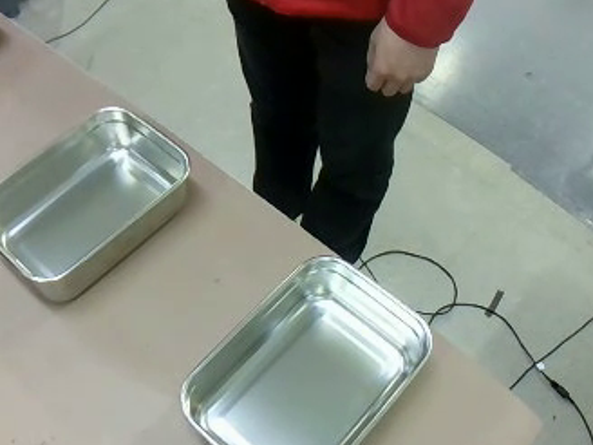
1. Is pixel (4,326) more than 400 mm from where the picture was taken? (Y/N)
Y
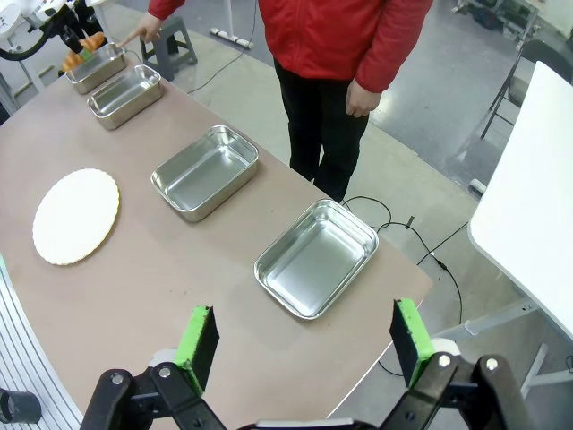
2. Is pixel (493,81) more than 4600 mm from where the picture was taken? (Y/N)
N
